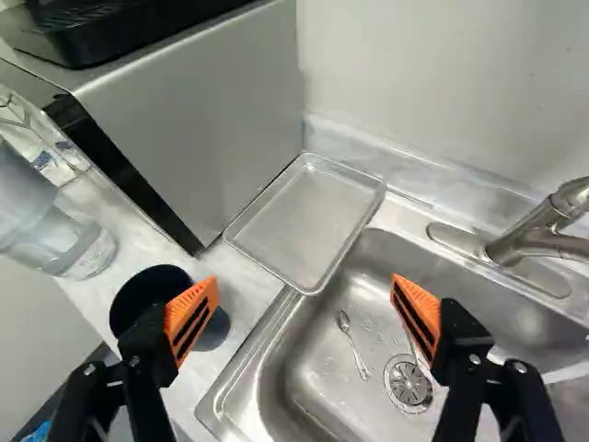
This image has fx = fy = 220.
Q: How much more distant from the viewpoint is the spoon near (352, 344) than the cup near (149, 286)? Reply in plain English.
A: Around 26.5 cm, I think.
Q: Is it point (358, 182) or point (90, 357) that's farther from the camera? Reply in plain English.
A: Point (90, 357), it's more distant.
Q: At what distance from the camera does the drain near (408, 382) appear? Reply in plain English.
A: Roughly 50.0 cm.
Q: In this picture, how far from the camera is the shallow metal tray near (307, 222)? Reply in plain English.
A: I'd estimate 48.5 cm.
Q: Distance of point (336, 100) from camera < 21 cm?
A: no
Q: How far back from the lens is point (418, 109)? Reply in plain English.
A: Estimated at 41.2 cm.
